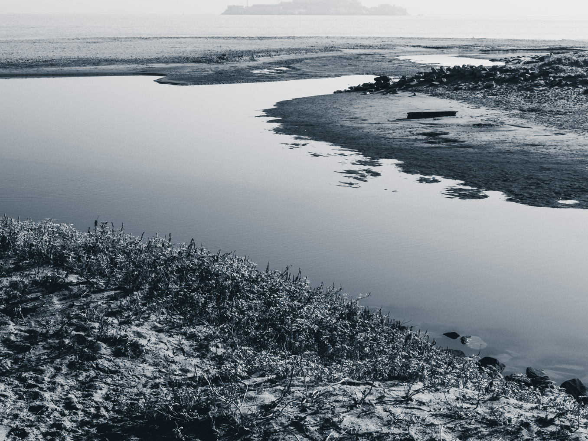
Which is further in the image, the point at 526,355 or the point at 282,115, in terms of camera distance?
the point at 282,115

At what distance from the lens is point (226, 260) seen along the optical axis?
29.3 ft

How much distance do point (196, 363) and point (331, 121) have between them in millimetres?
16860

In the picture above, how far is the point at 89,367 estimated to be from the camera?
6.13 meters

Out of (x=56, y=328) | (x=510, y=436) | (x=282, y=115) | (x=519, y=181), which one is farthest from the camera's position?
(x=282, y=115)

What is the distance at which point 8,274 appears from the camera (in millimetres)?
7926

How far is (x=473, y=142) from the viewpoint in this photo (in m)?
18.8

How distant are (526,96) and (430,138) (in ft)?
29.9

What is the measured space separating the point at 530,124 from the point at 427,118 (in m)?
3.08

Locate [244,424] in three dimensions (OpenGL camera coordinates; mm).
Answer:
(-363, -1496, -5212)

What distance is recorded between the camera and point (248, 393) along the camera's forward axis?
5.77 metres

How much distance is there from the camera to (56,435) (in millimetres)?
5081

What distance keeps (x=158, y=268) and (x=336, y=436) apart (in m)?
3.87

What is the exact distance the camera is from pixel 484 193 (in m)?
14.0

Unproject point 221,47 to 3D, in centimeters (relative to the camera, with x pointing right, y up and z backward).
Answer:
(-675, 1616, -6548)

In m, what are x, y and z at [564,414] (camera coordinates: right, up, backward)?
(2.06, -1.48, -5.51)

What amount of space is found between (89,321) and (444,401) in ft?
11.4

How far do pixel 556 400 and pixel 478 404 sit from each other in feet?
3.31

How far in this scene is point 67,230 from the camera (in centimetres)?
935

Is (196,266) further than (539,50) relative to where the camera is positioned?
No

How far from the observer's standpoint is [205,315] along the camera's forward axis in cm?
738

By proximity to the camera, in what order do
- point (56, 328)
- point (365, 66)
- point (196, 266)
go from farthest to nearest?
1. point (365, 66)
2. point (196, 266)
3. point (56, 328)

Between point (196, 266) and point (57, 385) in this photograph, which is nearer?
point (57, 385)
